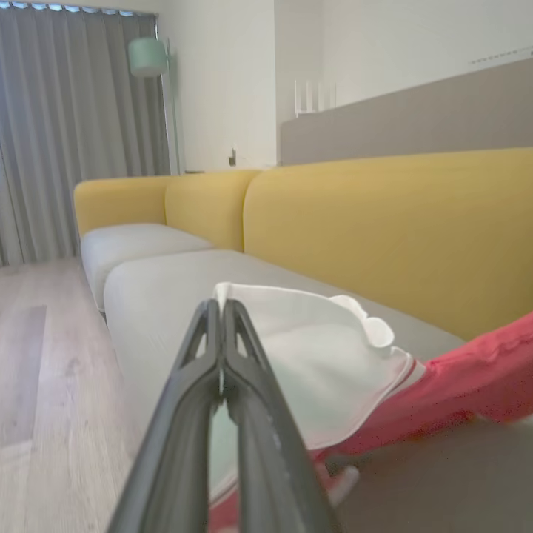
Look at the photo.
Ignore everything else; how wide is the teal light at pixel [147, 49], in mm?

283 millimeters

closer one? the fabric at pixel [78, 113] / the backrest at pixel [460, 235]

the backrest

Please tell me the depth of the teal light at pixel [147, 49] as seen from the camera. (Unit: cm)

265.6 centimeters

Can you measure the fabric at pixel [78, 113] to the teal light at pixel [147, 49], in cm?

81.8 centimeters

